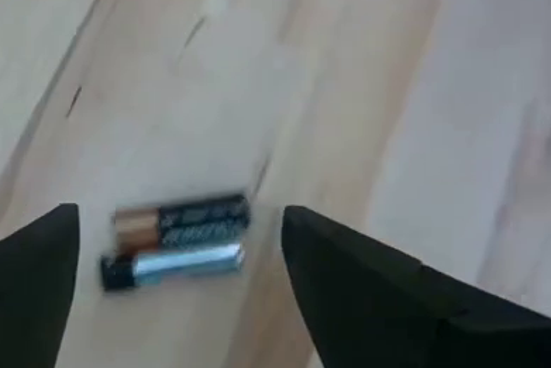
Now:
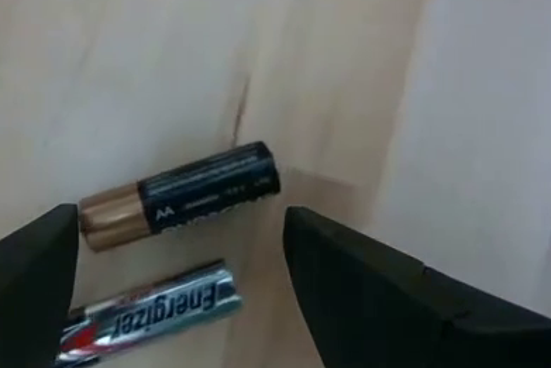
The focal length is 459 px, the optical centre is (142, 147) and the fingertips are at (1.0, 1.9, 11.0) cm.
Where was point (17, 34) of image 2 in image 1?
[118, 93]
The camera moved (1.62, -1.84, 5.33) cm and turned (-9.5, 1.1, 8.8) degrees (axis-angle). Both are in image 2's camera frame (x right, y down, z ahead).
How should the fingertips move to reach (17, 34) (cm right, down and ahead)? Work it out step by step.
In image 1: (118, 93)
Lens distortion: small
With the camera's turn undone = (118, 93) rotated by (9.5, -1.1, -8.8) degrees = (94, 19)
Disparity in x = 94 − 17 = 77 px
Pixels from centre = 94 − 142 = -48 px
Depth = (focal length × move right − pixels from centre × move ahead) / disparity = (459 × 1.62 − (-48) × 5.33) / 77 = (743.58 − (-255.84)) / 77 = 999.42 / 77 = 13.0 cm
Right of the camera = (x − centre x) × depth / focal length = (17 − 142) × 13.0 / 459 = -3.5 cm
Down from the camera = (y − centre y) × depth / focal length = (34 − 147) × 13.0 / 459 = -3.2 cm
From the fingertips = (right, down, depth) − fingertips = (-3.5, -3.2, 13.0) − (1.0, 1.9, 11.0) = (-4.5, -5.1, 2.0) cm
Between the fingers? no
